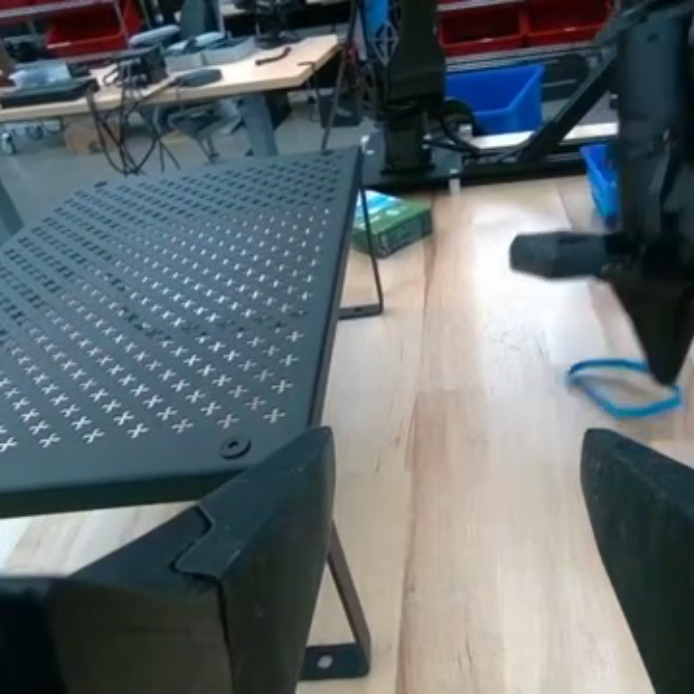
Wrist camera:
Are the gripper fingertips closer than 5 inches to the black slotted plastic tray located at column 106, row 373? no
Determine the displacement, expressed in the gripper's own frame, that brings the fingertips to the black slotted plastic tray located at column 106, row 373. 5.1 inches left, then 1.4 inches down, then 5.1 inches forward
